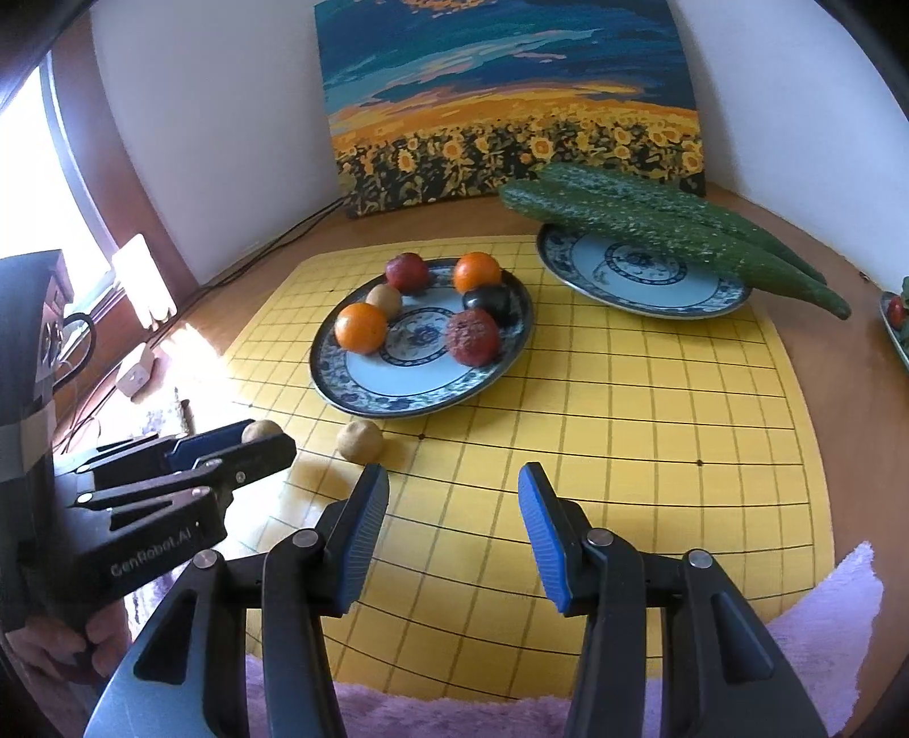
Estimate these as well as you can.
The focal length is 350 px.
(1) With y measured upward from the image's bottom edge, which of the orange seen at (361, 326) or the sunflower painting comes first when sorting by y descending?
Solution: the sunflower painting
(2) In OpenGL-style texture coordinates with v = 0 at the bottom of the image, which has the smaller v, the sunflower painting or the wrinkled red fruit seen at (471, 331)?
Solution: the wrinkled red fruit
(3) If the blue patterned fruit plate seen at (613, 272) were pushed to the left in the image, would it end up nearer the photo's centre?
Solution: yes
